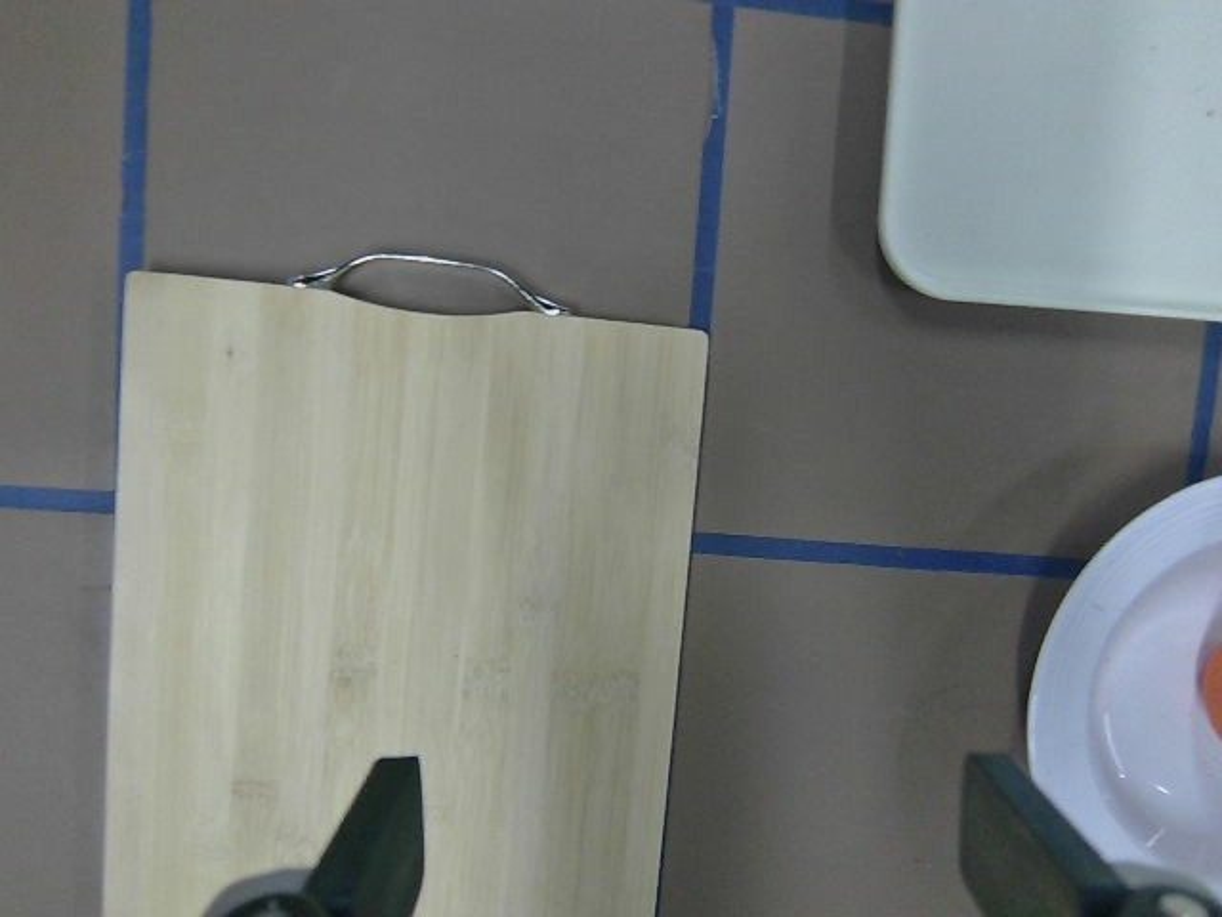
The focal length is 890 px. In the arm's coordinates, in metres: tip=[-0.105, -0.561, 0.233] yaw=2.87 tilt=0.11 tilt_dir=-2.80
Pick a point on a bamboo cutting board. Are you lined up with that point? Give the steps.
Bamboo cutting board: at (405, 535)
Spot straight below the gripper: (602, 568)
Gap right in the image ≈ -0.084 m
Gap up in the image ≈ 0.017 m
Image right, in the arm's axes = (cos(yaw), sin(yaw)) = (cos(2.87), sin(2.87)) = (-0.963, 0.268)
Image up, in the arm's axes = (-sin(yaw), cos(yaw)) = (-0.268, -0.963)
Move = gap right × image right + gap up × image up = -0.084 × (-0.963, 0.268) + 0.017 × (-0.268, -0.963) = (0.076, -0.039) m
Goal = tip + move = (-0.105, -0.561) + (0.076, -0.039) = (-0.029, -0.600) m
Length of the move = √(0.076² + (-0.039)²) = 0.085 m
Lined up (within 0.02 m)? 0.085 ≥ 0.02, so no
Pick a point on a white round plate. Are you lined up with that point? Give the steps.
White round plate: at (1121, 740)
Spot straight below the gripper: (602, 568)
Gap right in the image ≈ 0.243 m
Gap up in the image ≈ -0.089 m
Image right, in the arm's axes = (cos(yaw), sin(yaw)) = (cos(2.87), sin(2.87)) = (-0.963, 0.268)
Image up, in the arm's axes = (-sin(yaw), cos(yaw)) = (-0.268, -0.963)
Move = gap right × image right + gap up × image up = 0.243 × (-0.963, 0.268) + (-0.089) × (-0.268, -0.963) = (-0.210, 0.151) m
Goal = tip + move = (-0.105, -0.561) + (-0.210, 0.151) = (-0.315, -0.410) m
Length of the move = √((-0.210)² + 0.151²) = 0.259 m
Lined up (within 0.02 m)? 0.259 ≥ 0.02, so no
